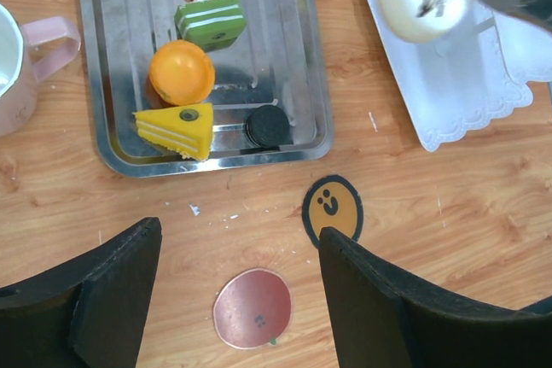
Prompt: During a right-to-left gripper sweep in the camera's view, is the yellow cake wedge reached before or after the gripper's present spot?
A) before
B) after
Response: B

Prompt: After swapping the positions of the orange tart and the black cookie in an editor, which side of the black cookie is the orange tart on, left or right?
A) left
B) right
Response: B

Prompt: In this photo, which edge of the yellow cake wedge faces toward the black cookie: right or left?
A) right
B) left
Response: A

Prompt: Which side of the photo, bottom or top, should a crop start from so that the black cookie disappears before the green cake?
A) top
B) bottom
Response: B

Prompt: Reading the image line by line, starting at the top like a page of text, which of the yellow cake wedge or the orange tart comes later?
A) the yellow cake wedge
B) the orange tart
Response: A

